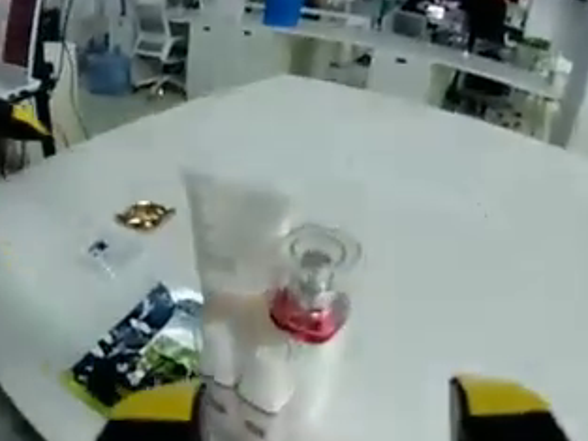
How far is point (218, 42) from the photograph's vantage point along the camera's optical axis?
113.64 inches

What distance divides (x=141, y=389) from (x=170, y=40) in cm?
346.6

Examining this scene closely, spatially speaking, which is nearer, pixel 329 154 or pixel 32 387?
pixel 32 387

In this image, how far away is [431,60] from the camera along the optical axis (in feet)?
7.167

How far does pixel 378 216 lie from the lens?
1.766 ft

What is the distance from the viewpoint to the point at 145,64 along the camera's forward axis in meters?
3.326

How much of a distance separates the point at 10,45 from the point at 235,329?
2.514ft

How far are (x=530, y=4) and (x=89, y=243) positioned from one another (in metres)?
5.743

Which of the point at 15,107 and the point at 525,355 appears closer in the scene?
the point at 15,107

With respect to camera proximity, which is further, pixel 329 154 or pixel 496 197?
pixel 329 154

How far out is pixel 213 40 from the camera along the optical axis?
2.897 metres

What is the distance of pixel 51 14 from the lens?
3306 mm

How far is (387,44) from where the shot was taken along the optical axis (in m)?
2.523

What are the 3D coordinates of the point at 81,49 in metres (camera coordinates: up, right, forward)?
(1.706, -2.211, 3.351)

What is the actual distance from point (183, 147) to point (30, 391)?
1.694ft

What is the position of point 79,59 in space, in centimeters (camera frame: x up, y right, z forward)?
(151.6, -209.6, 317.4)

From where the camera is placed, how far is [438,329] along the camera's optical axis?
14.36 inches
